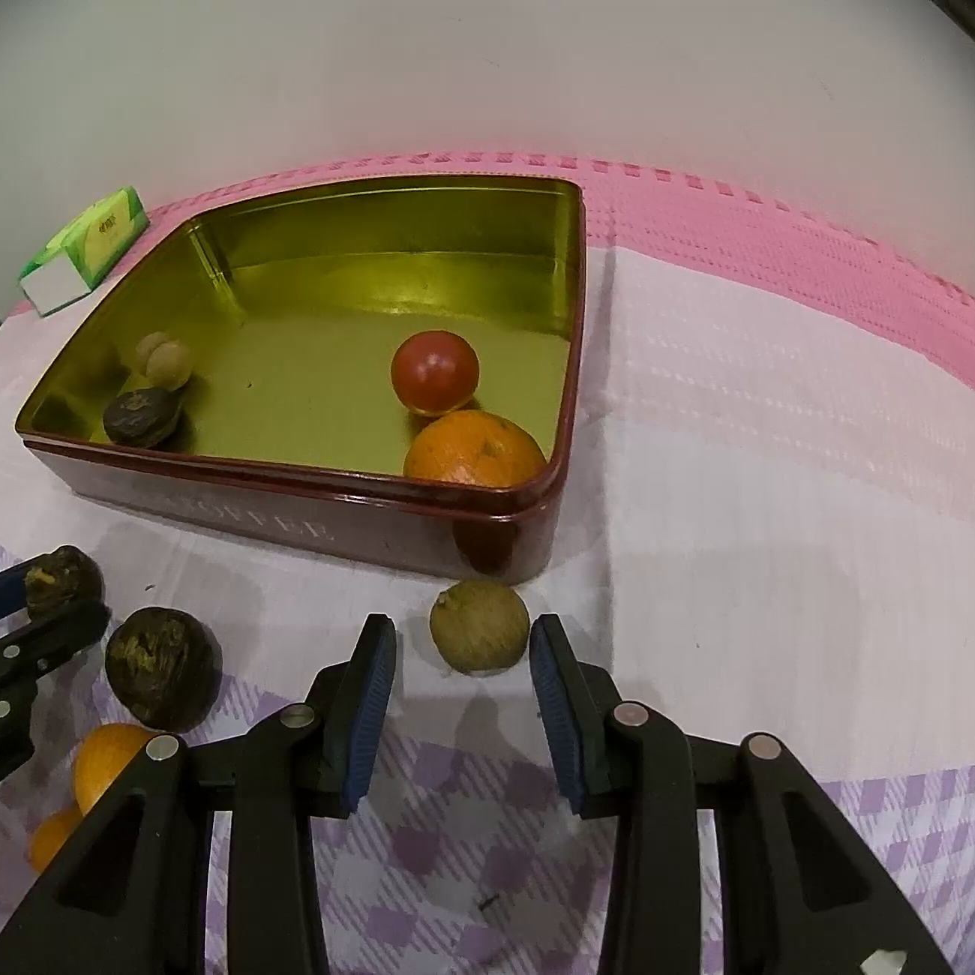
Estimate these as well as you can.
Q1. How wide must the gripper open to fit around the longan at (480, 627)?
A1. Something like 1.0 inches.

